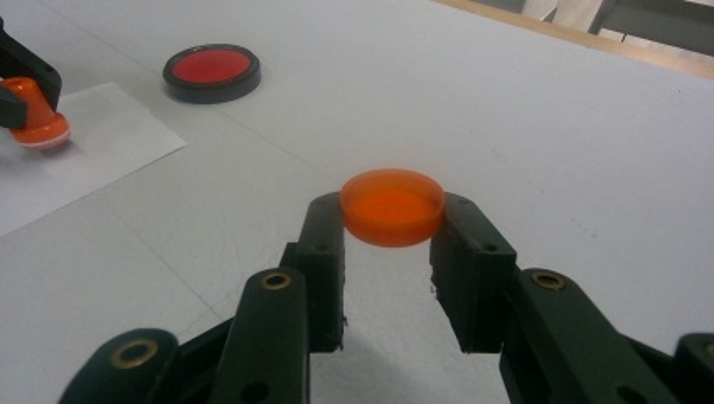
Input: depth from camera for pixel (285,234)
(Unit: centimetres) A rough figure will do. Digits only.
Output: 18
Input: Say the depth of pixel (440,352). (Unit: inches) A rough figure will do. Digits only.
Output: 6
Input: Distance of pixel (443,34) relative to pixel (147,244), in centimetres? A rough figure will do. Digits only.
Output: 31
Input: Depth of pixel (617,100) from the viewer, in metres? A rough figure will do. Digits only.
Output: 0.28
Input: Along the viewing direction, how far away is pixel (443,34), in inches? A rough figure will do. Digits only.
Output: 14
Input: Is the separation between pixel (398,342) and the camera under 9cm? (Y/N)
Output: N
